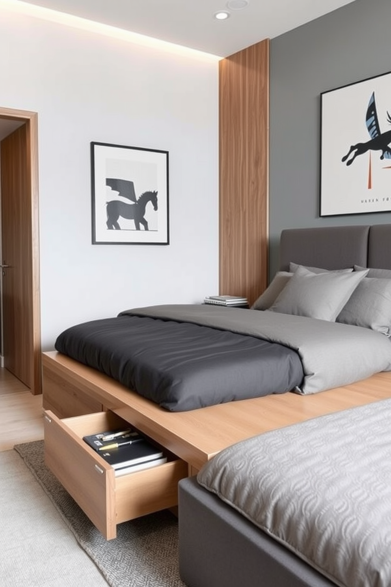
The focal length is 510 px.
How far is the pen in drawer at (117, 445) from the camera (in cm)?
184.2
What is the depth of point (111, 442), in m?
1.924
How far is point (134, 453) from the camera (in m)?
1.771
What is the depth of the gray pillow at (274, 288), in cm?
335.2
